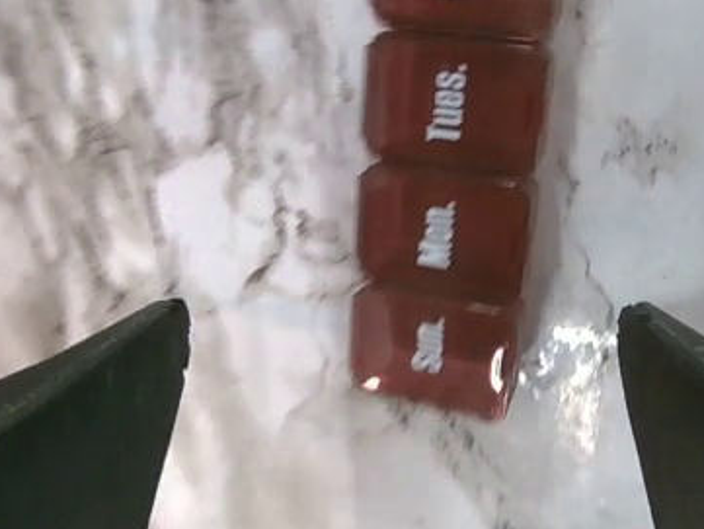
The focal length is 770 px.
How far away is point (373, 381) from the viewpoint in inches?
7.19

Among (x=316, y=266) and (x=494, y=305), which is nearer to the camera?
(x=494, y=305)

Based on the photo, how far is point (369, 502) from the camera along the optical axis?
22.3 cm

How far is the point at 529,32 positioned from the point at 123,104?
0.400 ft

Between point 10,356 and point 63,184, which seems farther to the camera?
point 10,356

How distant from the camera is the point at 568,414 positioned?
19.0 cm

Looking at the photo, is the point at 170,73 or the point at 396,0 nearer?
the point at 396,0

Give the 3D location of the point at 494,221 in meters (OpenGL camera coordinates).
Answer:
(0.030, 0.009, -0.160)

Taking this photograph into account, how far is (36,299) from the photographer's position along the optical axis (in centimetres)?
25.3

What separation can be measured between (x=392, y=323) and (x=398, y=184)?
0.106 ft

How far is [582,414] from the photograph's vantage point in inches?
7.43

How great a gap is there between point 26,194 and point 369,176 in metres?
0.124

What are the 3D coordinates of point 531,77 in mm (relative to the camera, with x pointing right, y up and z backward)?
(36, 37, -148)

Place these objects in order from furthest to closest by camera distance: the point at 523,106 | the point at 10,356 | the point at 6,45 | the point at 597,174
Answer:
the point at 10,356, the point at 6,45, the point at 597,174, the point at 523,106

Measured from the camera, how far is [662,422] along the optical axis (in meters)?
0.119

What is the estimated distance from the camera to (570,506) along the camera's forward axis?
0.647 feet

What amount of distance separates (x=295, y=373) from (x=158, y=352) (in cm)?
8.4

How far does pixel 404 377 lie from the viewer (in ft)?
0.586

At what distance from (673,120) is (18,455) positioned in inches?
5.45

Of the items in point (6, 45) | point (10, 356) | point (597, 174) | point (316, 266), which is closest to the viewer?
point (597, 174)

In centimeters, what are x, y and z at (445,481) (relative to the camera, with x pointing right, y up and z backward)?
(2.6, -5.9, -21.1)

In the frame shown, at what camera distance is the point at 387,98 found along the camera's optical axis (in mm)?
162

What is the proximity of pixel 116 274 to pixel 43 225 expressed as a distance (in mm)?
28
